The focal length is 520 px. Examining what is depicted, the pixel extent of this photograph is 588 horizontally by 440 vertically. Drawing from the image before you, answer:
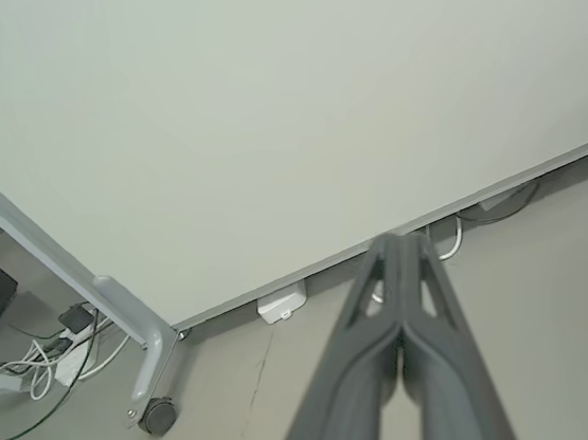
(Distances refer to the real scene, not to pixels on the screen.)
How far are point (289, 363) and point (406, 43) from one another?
1.787 ft

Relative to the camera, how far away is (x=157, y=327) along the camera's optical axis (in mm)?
1052

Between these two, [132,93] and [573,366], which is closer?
[573,366]

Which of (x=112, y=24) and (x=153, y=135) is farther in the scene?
(x=153, y=135)

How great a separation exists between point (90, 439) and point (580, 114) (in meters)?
1.074

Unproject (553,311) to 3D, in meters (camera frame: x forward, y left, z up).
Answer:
(0.628, -0.338, -0.122)

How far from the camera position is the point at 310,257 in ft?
3.002

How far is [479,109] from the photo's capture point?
70.3 cm

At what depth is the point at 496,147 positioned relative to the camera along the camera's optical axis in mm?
734

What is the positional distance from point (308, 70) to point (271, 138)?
0.397 ft

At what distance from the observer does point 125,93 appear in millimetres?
778

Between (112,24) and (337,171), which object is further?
(337,171)

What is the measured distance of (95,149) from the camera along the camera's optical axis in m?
0.844

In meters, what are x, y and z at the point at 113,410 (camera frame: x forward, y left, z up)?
(1.120, 0.355, -0.385)

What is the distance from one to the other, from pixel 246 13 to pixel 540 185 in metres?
0.533

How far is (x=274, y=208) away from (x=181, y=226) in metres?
0.163

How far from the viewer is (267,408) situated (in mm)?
839

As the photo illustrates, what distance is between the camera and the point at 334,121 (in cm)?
75.3

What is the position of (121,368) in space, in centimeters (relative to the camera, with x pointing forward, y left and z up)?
(123.8, 37.6, -33.1)

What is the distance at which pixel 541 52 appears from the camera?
2.103ft

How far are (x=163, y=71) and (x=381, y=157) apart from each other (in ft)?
1.059

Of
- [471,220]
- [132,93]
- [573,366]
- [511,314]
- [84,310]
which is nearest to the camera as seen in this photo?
[573,366]

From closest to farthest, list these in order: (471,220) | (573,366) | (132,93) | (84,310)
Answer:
1. (573,366)
2. (132,93)
3. (471,220)
4. (84,310)
